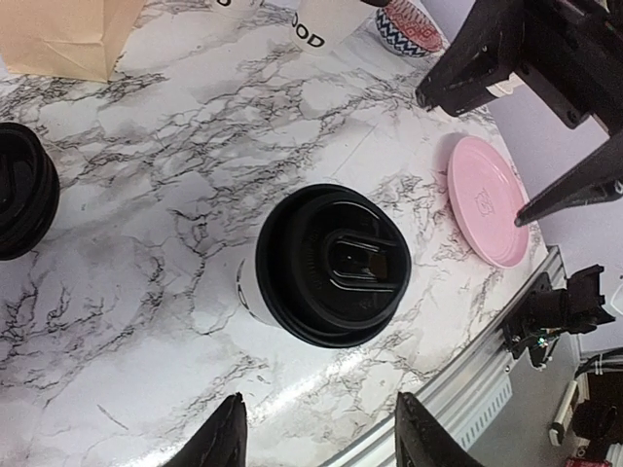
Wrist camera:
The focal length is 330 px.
Robot, how far up or down in your own frame do you need to shift to line up with the white cup at (323, 23)?
A. down 6.8 inches
B. up 6.8 inches
B

Robot, how far up or down in your own frame do you need to shift to line up with the brown paper bag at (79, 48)?
A. down 5.9 inches
B. up 5.9 inches
B

left or right for the brown paper bag
A. right
B. left
B

Robot self-check: advance 3.3 inches in gripper direction; still short of the brown paper bag?
A. No
B. Yes
B

